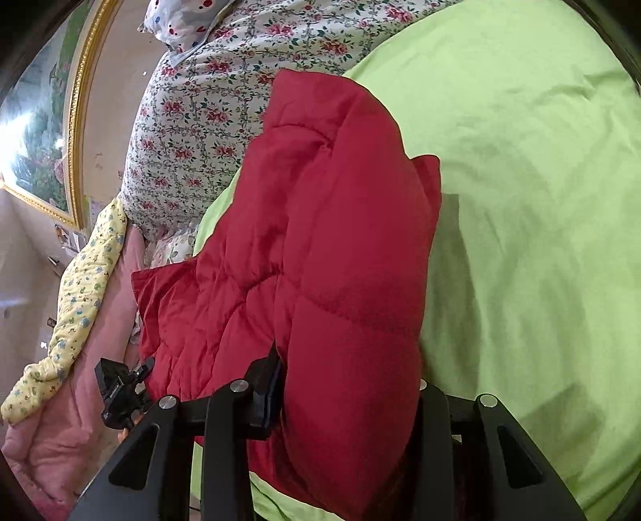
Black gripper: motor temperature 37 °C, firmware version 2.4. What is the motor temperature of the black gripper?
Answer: The motor temperature of the black gripper is 37 °C.
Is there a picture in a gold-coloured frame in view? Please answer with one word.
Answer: Yes
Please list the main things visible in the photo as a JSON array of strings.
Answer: ["quilted fabric item", "plain sheet", "floral-patterned fabric", "pink fabric", "yellow patterned fabric", "framed picture", "black gripper"]
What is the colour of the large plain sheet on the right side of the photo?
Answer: The sheet is light green.
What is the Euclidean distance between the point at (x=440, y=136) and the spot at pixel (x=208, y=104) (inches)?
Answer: 19.0 inches
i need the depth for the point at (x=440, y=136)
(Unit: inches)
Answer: 7.6 inches
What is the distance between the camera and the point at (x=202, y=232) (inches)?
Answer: 26.1 inches
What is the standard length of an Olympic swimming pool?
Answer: 50 metres
